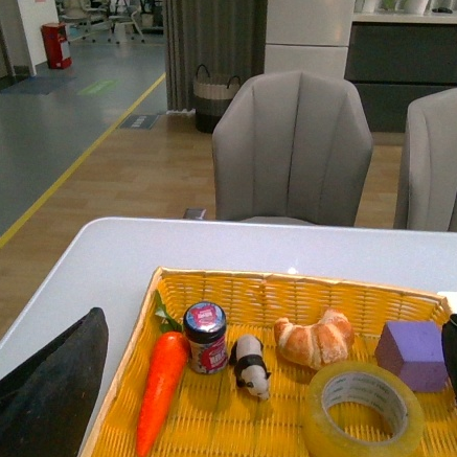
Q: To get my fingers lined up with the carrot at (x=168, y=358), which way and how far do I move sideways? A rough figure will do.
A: left by 8 centimeters
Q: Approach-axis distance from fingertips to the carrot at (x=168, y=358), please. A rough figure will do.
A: 26 centimeters
